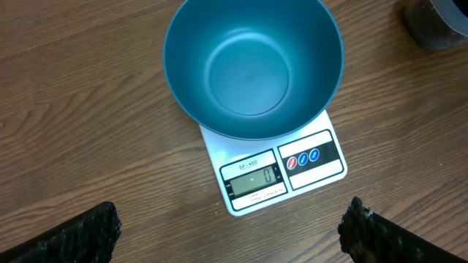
[INFO] Vertical direction from the gripper axis to the bright blue bowl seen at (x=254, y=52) in wrist view: Up.
[INFO] left or right from the jaws to the round button seen at (x=314, y=154): Right.
[INFO] the white scale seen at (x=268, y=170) ahead of fingertips along the gripper's pointing direction: 16 cm.
[INFO] L/R offset from the jaws to the white scale: Right: 4 cm.
[INFO] the round button seen at (x=314, y=154) ahead of fingertips along the gripper's pointing direction: 17 cm.
[INFO] TCP to the bright blue bowl along tool axis: 23 cm.
